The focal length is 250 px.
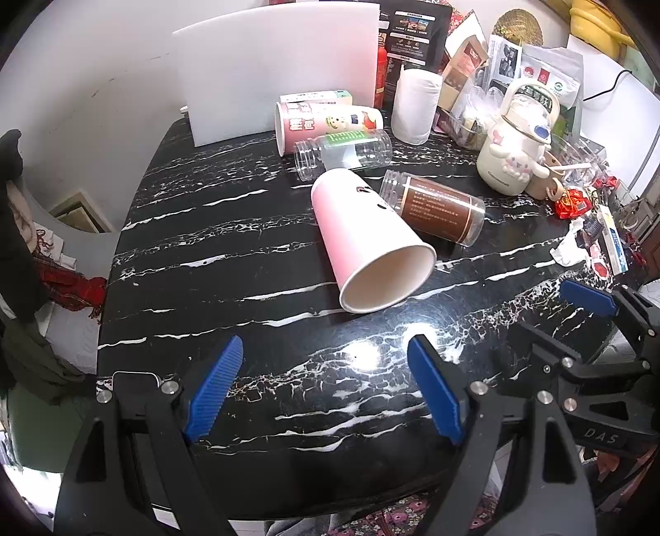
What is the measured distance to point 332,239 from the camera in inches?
8.59

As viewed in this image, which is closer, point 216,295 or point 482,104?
point 216,295

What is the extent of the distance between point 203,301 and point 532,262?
0.421m

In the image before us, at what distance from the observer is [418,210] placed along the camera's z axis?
25.3cm

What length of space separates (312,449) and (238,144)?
1.527 feet

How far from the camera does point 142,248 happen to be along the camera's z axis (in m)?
0.283

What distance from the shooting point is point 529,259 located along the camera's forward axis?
27.1 centimetres

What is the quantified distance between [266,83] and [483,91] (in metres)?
0.373

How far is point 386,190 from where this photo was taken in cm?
26.1

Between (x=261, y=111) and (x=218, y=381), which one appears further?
(x=261, y=111)

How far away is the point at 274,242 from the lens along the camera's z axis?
0.284 metres

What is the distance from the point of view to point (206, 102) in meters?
0.354

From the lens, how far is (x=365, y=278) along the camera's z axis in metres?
0.235

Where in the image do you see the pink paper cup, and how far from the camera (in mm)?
[367,238], 185 mm

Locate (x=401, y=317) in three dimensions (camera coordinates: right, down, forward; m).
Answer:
(0.074, 0.052, 0.236)

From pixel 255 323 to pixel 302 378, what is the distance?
69mm

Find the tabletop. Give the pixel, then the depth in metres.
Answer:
(231, 264), 0.268 metres

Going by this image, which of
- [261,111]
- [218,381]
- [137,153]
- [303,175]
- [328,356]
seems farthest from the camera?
[137,153]

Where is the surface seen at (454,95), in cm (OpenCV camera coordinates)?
(25.6, -33.6, 37.2)
